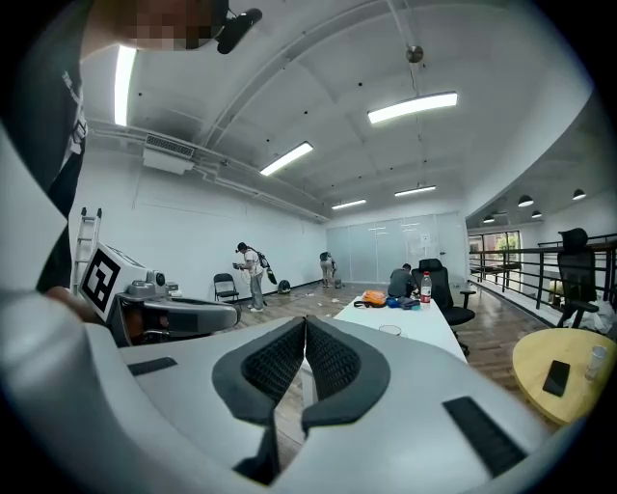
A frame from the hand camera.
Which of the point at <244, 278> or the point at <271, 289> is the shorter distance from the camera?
The point at <244, 278>.

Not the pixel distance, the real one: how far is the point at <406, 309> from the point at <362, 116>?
3.4 meters.

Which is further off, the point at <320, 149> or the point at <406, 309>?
The point at <320, 149>.

